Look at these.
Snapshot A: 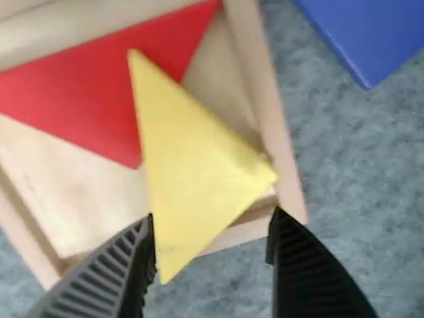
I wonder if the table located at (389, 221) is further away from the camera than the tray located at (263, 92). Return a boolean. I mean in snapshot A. true
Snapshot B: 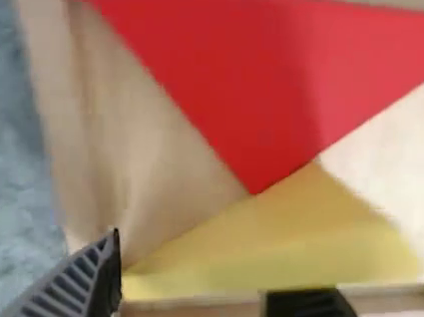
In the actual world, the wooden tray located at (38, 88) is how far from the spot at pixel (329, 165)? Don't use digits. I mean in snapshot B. eight centimetres
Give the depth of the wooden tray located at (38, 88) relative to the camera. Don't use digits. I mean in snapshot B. eleven centimetres
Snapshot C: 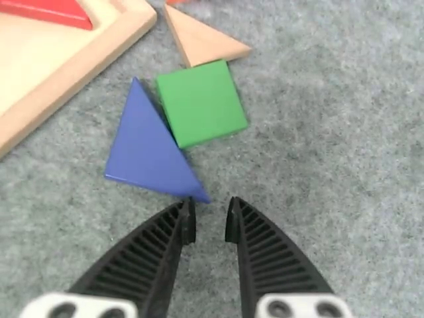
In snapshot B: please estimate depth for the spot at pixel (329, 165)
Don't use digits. thirteen centimetres
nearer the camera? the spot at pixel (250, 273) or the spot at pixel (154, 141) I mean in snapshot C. the spot at pixel (250, 273)
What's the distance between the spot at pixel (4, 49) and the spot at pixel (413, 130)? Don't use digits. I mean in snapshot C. twenty-two centimetres
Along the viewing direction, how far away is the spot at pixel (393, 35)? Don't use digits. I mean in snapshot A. thirteen centimetres
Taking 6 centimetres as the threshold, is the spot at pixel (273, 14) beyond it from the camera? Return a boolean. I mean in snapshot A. true
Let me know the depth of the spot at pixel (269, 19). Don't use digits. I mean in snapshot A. thirteen centimetres
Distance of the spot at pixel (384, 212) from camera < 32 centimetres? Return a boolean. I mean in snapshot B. true
